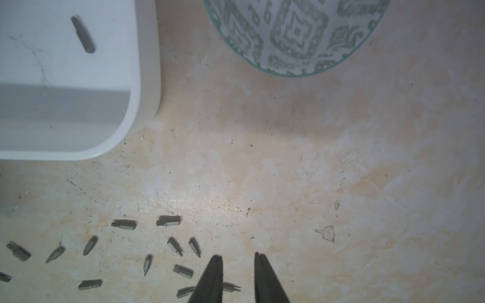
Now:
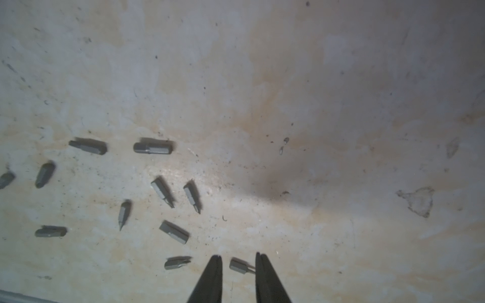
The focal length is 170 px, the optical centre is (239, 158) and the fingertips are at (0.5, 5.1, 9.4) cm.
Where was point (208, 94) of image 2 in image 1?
[201, 189]
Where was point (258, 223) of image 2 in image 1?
[238, 258]
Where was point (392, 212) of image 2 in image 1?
[314, 241]
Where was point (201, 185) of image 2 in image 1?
[200, 239]
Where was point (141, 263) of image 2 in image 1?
[158, 296]
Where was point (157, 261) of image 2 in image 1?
[171, 293]
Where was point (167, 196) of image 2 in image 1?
[177, 249]
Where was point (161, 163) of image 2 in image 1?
[173, 229]
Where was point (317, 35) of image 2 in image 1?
[258, 159]
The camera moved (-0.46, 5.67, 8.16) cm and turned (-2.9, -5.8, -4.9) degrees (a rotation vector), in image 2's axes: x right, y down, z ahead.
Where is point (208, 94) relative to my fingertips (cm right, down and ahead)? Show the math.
Match in image 1: (201, 189)
Lens distortion: small, but non-square pixels can throw off triangulation
Depth ≈ 10.7 cm
Right of the camera ≈ -1.9 cm
Down from the camera ≈ -3.8 cm
From the fingertips = (right, down, depth) - fingertips = (-1.9, -3.8, 10.7) - (0.5, 5.1, 9.4) = (-2.4, -8.9, 1.3) cm
Between the fingers? no
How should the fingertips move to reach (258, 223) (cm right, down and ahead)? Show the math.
Match in image 1: (238, 258)
Lens distortion: small, but non-square pixels can throw off triangulation
Depth ≈ 13.4 cm
Right of the camera ≈ 1.4 cm
Down from the camera ≈ 4.8 cm
From the fingertips = (right, down, depth) - fingertips = (1.4, 4.8, 13.4) - (0.5, 5.1, 9.4) = (0.9, -0.3, 4.0) cm
Between the fingers? no
